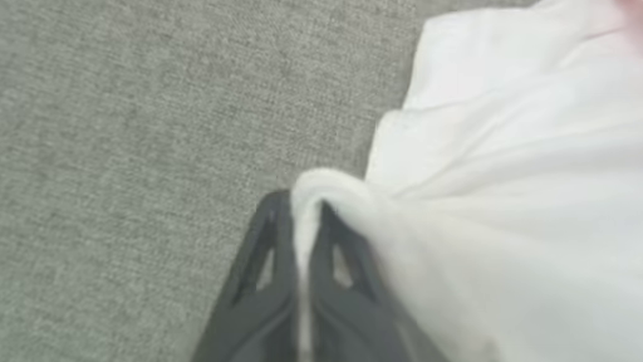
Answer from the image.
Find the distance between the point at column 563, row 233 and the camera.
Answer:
0.149 m
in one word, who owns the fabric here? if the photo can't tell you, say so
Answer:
unknown
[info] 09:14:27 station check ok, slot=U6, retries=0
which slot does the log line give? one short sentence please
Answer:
the log line gives slot U6.
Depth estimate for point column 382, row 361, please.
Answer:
0.071 m
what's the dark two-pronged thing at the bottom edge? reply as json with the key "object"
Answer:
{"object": "gripper"}
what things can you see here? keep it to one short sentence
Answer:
a white cloth, a dark gripper and a grey textured surface.
